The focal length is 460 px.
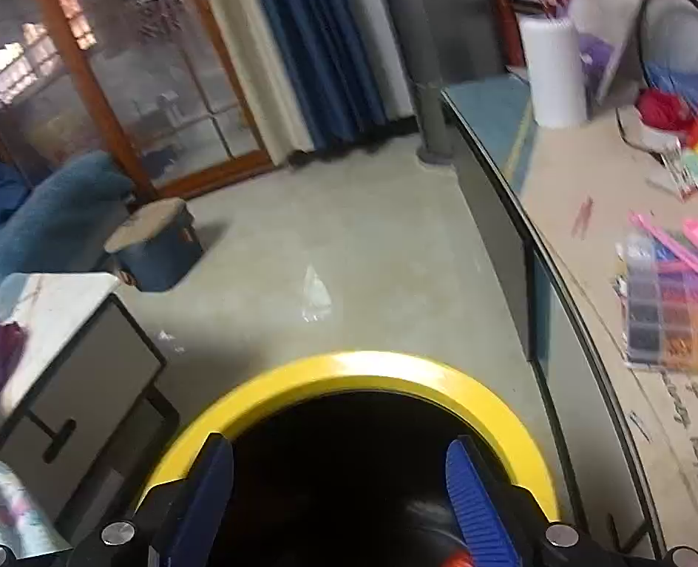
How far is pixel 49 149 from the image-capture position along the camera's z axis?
2.193 meters

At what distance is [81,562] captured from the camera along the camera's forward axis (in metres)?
0.056

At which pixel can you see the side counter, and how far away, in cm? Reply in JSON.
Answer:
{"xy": [579, 261], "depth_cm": 44.5}

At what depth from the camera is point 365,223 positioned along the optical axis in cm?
150.3

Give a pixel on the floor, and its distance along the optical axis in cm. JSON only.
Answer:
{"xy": [343, 247], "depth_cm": 143.2}

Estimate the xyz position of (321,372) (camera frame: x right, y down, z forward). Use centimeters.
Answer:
(-2.0, 6.4, 32.3)

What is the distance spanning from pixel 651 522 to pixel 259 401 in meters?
0.306

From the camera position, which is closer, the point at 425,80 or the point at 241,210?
the point at 425,80

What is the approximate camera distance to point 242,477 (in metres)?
0.322

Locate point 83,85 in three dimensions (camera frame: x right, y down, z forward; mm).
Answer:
(-1366, -1082, 1922)

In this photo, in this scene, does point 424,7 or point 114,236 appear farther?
point 114,236

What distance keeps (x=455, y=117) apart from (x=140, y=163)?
1970 mm

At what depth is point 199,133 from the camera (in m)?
2.230

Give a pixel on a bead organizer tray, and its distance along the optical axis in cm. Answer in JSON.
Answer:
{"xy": [691, 321], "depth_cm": 31.3}

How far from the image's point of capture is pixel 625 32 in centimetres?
63.8

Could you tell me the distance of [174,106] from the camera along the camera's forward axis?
2.135 meters

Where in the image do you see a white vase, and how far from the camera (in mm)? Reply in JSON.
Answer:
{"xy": [553, 69], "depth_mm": 641}

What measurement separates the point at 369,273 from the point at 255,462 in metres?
0.979

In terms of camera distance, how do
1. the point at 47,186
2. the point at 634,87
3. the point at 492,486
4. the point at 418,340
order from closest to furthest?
the point at 492,486 < the point at 634,87 < the point at 418,340 < the point at 47,186

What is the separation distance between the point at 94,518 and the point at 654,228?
1.095 m

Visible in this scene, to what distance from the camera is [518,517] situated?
0.076m
